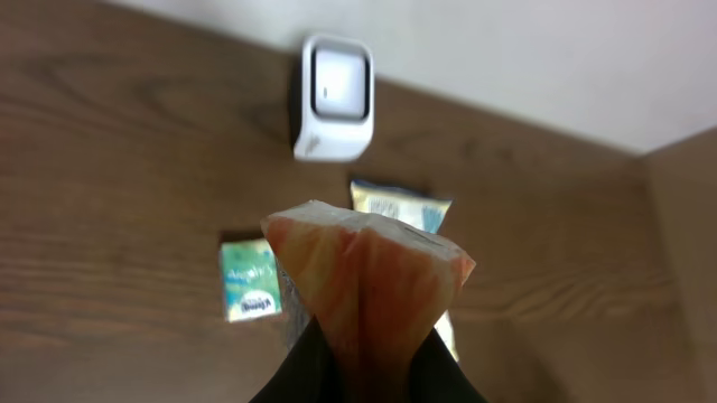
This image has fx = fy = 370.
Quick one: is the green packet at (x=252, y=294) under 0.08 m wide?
yes
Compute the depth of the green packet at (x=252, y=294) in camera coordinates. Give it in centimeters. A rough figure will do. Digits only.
35
